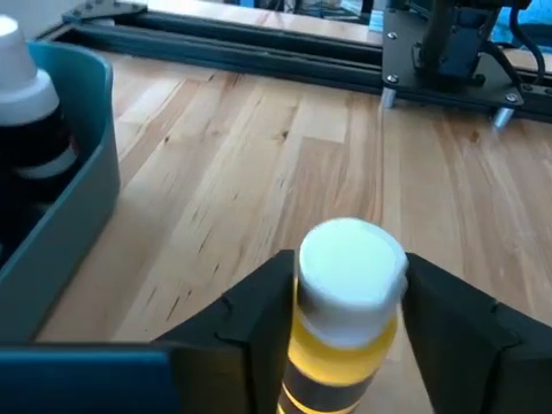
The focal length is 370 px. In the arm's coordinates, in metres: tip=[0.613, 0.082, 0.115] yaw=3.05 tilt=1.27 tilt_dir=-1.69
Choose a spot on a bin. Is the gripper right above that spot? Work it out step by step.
Bin: pixel (5, 316)
Spot straight below the gripper: (349, 274)
Gap right in the image ≈ -0.123 m
Gap up in the image ≈ 0.010 m (as if seen from straight overhead; perspective puts the point's pixel below the landing spot)
Image right, in the arm's axes = (cos(yaw), sin(yaw)) = (cos(3.05), sin(3.05)) = (-0.996, 0.091)
Image up, in the arm's axes = (-sin(yaw), cos(yaw)) = (-0.091, -0.996)
Move = gap right * image right + gap up * image up = -0.123 * (-0.996, 0.091) + 0.010 * (-0.091, -0.996) = (0.122, -0.021) m
Target = tip + move = (0.613, 0.082) + (0.122, -0.021) = (0.735, 0.061) m
Length of the move = sqrt(0.122^2 + (-0.021)^2) = 0.124 m
Lined up (within 0.02 m)? 0.124 >= 0.02, so no
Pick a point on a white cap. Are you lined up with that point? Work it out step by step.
White cap: pixel (352, 259)
Spot straight below the gripper: (349, 274)
Gap right in the image ≈ -0.003 m
Gap up in the image ≈ -0.013 m (as if seen from straight overhead; perspective puts the point's pixel above the landing spot)
Image right, in the arm's axes = (cos(yaw), sin(yaw)) = (cos(3.05), sin(3.05)) = (-0.996, 0.091)
Image up, in the arm's axes = (-sin(yaw), cos(yaw)) = (-0.091, -0.996)
Move = gap right * image right + gap up * image up = -0.003 * (-0.996, 0.091) + (-0.013) * (-0.091, -0.996) = (0.004, 0.013) m
Target = tip + move = (0.613, 0.082) + (0.004, 0.013) = (0.617, 0.095) m
Length of the move = sqrt(0.004^2 + 0.013^2) = 0.014 m
Lined up (within 0.02 m)? 0.014 < 0.02, so yes
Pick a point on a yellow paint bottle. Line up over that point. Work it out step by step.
Yellow paint bottle: pixel (352, 282)
Spot straight below the gripper: (349, 274)
Gap right in the image ≈ -0.003 m
Gap up in the image ≈ -0.019 m
Image right, in the arm's axes = (cos(yaw), sin(yaw)) = (cos(3.05), sin(3.05)) = (-0.996, 0.091)
Image up, in the arm's axes = (-sin(yaw), cos(yaw)) = (-0.091, -0.996)
Move = gap right * image right + gap up * image up = -0.003 * (-0.996, 0.091) + (-0.019) * (-0.091, -0.996) = (0.005, 0.019) m
Target = tip + move = (0.613, 0.082) + (0.005, 0.019) = (0.618, 0.101) m
Length of the move = sqrt(0.005^2 + 0.019^2) = 0.01965 m
Lined up to begin with (within 0.02 m)? 0.01965 < 0.02, so yes
